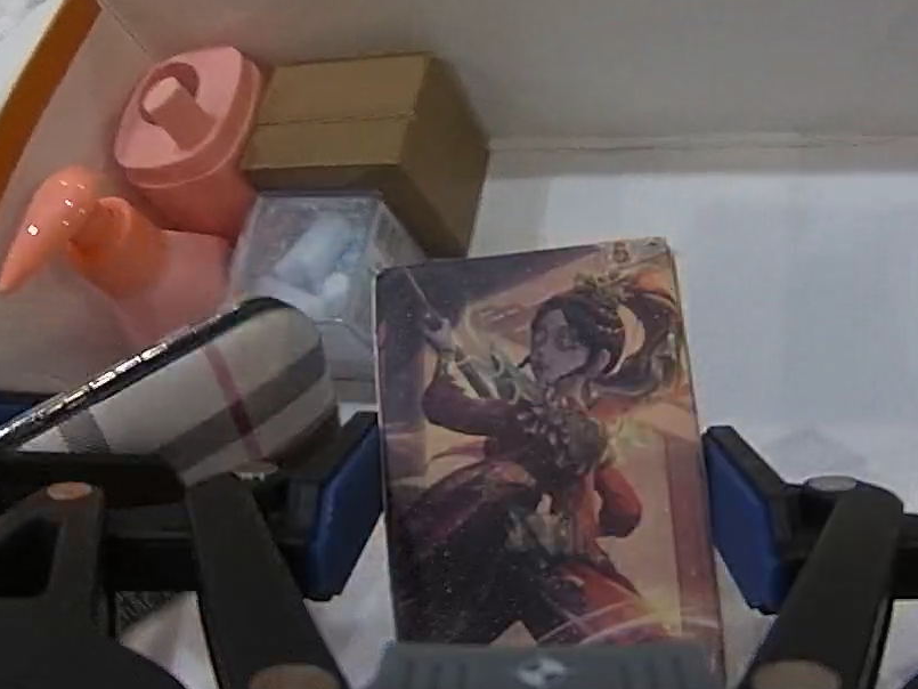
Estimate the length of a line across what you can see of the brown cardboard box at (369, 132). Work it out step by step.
Real span ~ 7.9 cm
Edge pixels: (264, 91), (483, 176)
Apparent span = sqrt((483 - 264)**2 + (176 - 91)**2) = 235 px
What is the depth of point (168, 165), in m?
0.249
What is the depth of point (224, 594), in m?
0.067
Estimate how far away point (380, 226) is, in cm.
24.9
